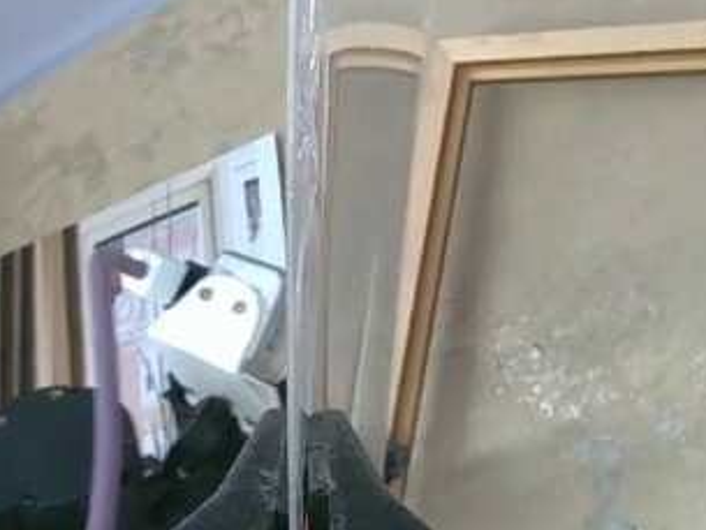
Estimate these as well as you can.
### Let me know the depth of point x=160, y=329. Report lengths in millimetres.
About 396 millimetres

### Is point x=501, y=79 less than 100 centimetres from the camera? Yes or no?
Yes

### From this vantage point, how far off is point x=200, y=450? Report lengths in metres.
About 0.415 metres

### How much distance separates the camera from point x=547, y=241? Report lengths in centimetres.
About 55.0 centimetres

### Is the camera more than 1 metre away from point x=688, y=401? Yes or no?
No

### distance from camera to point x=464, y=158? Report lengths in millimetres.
About 592 millimetres

